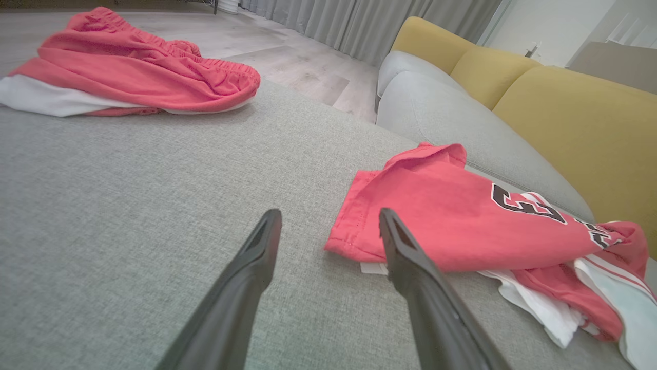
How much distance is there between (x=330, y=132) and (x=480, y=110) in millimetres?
1011

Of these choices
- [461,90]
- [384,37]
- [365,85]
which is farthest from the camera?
[384,37]

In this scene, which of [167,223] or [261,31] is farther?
[261,31]

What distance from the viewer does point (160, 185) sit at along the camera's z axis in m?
0.16

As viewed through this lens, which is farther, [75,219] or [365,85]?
[365,85]

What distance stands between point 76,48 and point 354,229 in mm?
277

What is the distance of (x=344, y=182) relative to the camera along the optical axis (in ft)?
0.75

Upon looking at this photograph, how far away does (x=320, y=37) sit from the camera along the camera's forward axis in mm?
3305

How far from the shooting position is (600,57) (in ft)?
3.99

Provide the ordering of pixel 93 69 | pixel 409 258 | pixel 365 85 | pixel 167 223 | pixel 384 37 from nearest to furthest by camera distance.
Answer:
1. pixel 409 258
2. pixel 167 223
3. pixel 93 69
4. pixel 365 85
5. pixel 384 37

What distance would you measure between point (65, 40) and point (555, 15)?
2.70 meters

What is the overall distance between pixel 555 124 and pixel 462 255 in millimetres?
1160

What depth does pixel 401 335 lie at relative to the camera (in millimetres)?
143

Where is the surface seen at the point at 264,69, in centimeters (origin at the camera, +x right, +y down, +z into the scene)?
(-41.2, -81.8, 160.8)

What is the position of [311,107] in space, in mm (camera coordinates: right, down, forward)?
(-25, -126, 357)

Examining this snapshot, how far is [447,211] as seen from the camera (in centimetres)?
22.1

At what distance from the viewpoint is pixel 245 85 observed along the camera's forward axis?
0.840 ft

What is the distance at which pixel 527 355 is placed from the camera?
0.16m

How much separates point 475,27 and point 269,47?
2.54 metres

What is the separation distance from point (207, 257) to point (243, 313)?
0.09 metres

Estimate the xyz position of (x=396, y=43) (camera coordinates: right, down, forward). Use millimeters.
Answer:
(684, -1540, 2504)

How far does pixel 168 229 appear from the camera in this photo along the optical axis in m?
0.14

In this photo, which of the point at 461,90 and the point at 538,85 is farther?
the point at 461,90
